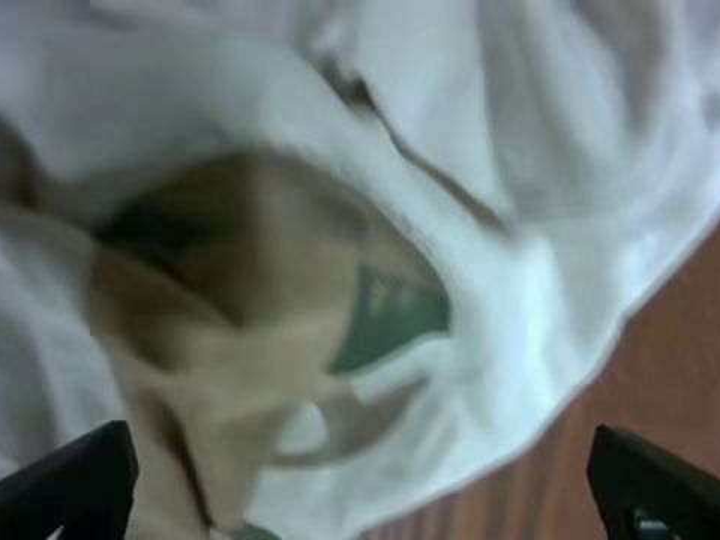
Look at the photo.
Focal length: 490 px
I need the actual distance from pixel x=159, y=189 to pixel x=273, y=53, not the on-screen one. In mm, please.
approximately 36 millimetres
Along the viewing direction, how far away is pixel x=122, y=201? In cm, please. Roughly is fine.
approximately 10 centimetres
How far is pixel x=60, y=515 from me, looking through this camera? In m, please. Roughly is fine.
approximately 0.07 metres
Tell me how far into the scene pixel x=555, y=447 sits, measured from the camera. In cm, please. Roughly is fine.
approximately 17 centimetres
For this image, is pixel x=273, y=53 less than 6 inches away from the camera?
yes
